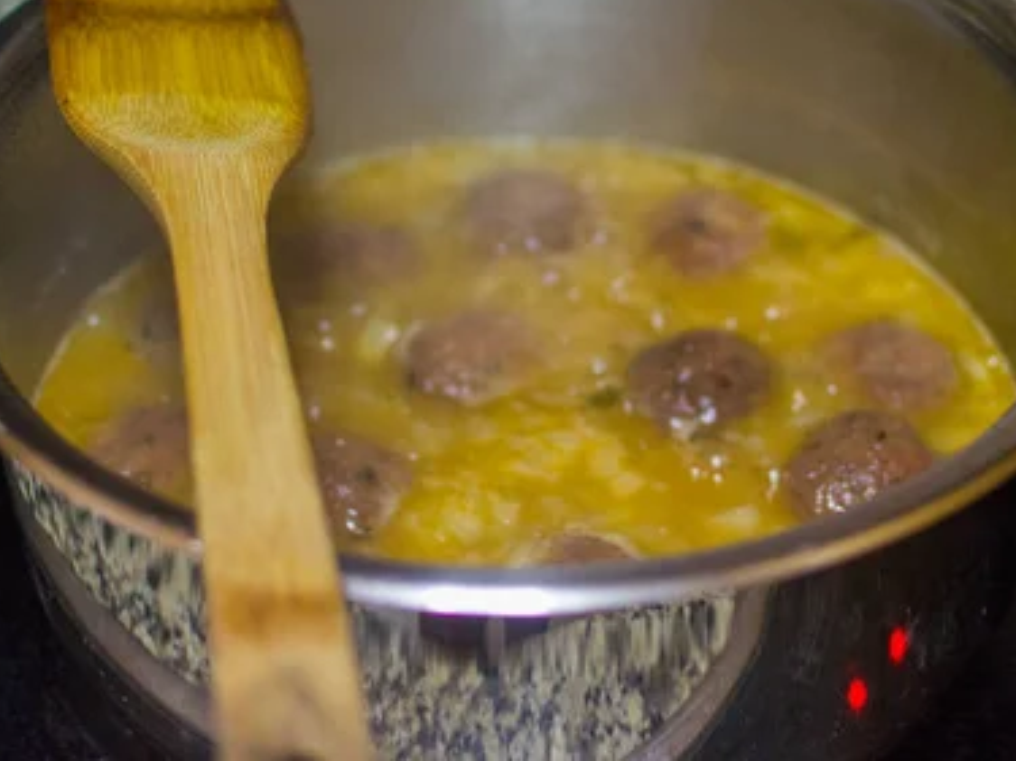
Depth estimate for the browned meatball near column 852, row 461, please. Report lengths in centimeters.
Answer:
~62.5 cm
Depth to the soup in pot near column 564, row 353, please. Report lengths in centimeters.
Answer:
~68.1 cm
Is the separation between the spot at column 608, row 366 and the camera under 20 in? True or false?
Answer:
false
